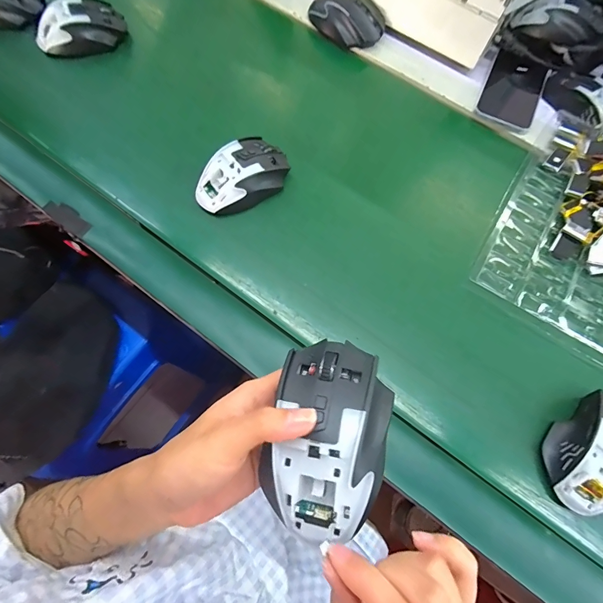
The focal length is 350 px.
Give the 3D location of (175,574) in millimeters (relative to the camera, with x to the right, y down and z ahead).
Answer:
(-91, 197, 252)

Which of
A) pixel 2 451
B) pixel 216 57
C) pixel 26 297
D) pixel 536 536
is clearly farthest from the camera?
pixel 216 57

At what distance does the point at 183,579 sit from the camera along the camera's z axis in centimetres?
25.7

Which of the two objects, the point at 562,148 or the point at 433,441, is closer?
the point at 433,441

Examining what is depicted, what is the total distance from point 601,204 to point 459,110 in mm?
217

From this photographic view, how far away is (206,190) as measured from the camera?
1.341 feet

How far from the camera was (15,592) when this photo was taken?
218mm

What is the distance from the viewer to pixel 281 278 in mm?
815

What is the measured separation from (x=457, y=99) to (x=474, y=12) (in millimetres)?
97

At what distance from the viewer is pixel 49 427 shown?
47.9cm

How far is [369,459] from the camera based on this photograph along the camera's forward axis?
191mm

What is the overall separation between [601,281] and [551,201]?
4.46 inches

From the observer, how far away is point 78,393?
49.4cm

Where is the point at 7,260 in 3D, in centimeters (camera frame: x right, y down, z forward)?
(-43.3, -6.1, 51.3)

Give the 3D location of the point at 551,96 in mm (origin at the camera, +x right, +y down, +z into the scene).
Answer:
(362, -297, 504)

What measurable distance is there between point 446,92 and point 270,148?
28.5cm

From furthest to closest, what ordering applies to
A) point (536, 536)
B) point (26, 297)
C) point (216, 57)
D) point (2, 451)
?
point (216, 57) > point (26, 297) > point (2, 451) > point (536, 536)

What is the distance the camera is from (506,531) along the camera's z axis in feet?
1.04

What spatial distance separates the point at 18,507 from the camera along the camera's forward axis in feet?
0.97

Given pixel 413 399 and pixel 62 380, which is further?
pixel 62 380

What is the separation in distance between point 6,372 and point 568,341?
0.68 m

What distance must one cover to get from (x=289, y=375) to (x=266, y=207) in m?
0.59

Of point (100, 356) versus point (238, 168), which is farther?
point (100, 356)
